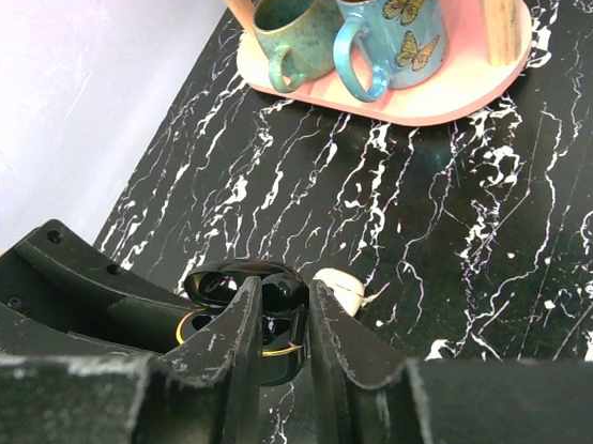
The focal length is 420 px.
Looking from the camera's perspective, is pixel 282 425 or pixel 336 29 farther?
pixel 336 29

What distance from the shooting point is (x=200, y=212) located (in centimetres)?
55.7

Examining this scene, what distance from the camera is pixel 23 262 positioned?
194 mm

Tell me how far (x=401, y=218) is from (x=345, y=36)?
6.89 inches

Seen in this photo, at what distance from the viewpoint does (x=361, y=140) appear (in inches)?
18.86

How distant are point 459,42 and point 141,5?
0.503 meters

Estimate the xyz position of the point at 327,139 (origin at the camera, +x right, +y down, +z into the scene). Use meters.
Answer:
(0.036, -0.098, 0.505)

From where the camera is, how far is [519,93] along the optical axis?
0.411 metres

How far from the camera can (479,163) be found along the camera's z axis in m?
0.401

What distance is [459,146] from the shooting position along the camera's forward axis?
1.370 feet

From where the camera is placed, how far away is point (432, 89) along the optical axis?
0.427 m

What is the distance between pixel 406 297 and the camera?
1.237ft

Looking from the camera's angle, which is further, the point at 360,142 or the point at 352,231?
the point at 360,142

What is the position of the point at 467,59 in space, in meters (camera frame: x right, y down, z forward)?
(0.170, -0.162, 0.422)

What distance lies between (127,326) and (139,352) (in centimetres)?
4.0

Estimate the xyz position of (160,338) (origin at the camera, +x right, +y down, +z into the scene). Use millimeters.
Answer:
(-67, 57, 202)

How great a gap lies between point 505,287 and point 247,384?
1.011ft

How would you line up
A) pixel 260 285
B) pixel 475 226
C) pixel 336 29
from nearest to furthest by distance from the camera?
pixel 260 285 → pixel 475 226 → pixel 336 29

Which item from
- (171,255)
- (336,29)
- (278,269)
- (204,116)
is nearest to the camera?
(278,269)

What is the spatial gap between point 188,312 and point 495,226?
0.945ft

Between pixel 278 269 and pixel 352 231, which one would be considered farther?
pixel 352 231

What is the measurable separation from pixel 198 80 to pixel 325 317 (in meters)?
0.669

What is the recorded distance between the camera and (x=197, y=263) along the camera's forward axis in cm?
51.8
